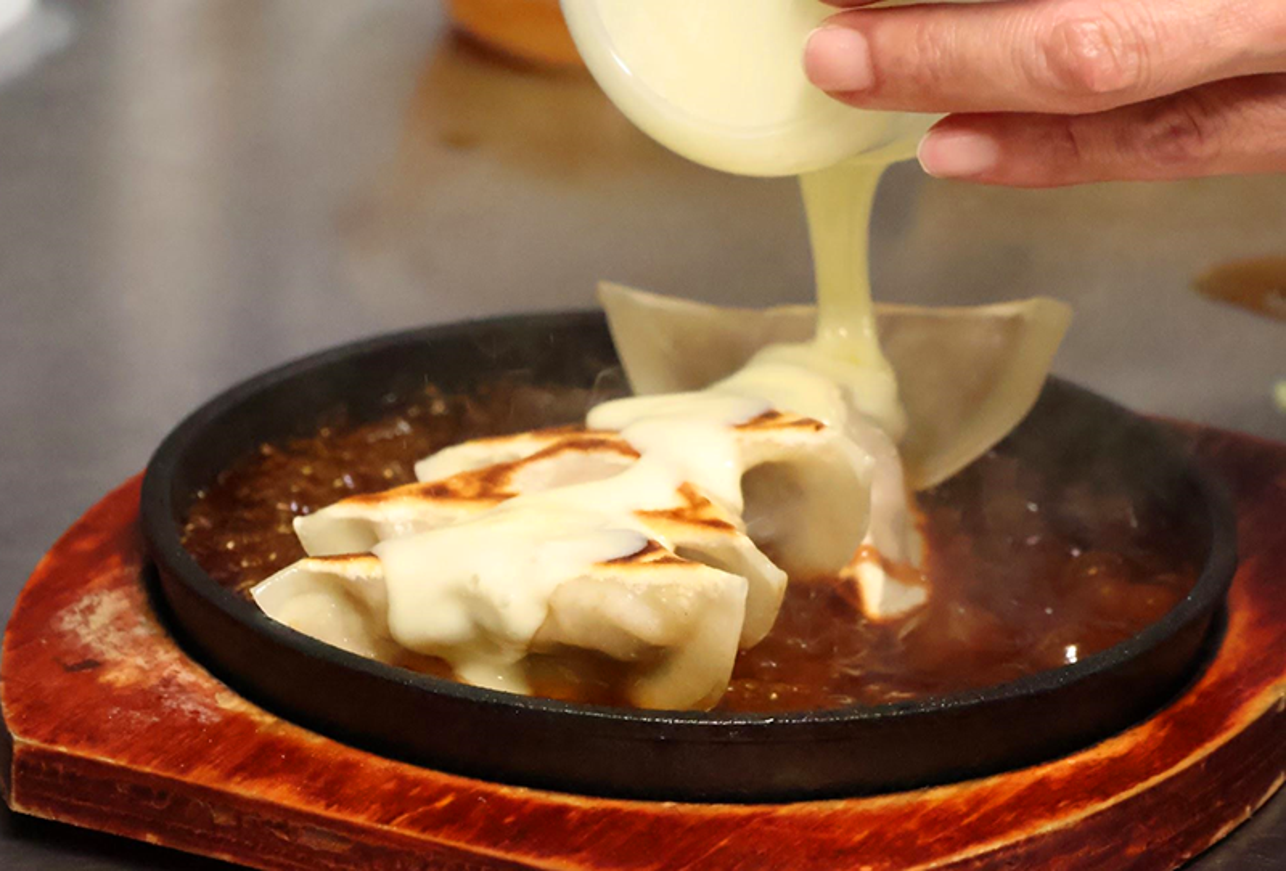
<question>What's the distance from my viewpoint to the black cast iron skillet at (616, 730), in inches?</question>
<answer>Around 16.7 inches.</answer>
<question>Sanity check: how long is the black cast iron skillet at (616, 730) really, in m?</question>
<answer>Maybe 0.190 meters.</answer>
